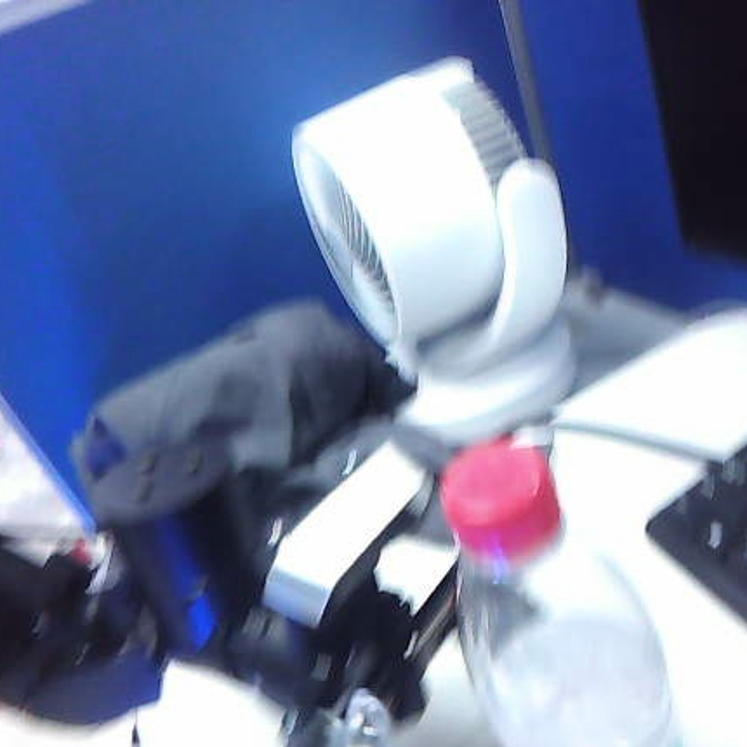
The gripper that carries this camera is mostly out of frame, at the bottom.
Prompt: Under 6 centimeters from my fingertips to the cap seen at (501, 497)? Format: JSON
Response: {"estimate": false}

